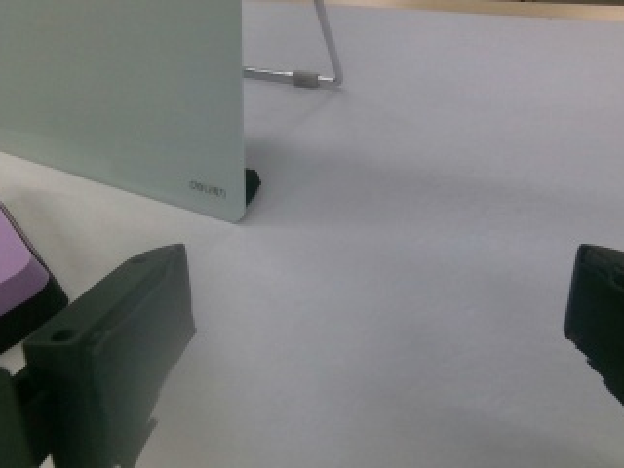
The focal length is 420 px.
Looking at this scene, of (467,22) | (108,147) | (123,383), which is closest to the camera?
(123,383)

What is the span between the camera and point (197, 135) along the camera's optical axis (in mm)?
195

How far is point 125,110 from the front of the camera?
21.4 centimetres

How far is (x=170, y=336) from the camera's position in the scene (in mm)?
84

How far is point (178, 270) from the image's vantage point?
0.088 meters

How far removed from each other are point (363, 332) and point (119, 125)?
162 mm

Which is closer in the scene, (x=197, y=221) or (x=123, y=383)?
(x=123, y=383)

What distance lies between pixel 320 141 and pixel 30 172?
0.177 meters

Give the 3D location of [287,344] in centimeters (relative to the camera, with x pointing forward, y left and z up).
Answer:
(15.3, 0.8, -4.0)

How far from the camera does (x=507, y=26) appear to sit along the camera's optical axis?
33.0 cm

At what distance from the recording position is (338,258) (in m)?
0.179

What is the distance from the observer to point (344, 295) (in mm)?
165

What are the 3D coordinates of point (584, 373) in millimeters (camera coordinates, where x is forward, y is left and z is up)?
(129, -87, -45)

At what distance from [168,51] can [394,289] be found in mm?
140

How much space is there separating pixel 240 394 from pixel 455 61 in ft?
0.876

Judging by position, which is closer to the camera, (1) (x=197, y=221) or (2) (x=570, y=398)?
(2) (x=570, y=398)

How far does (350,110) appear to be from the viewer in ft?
0.876

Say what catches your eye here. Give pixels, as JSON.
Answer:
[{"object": "wire stand", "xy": [309, 75]}]
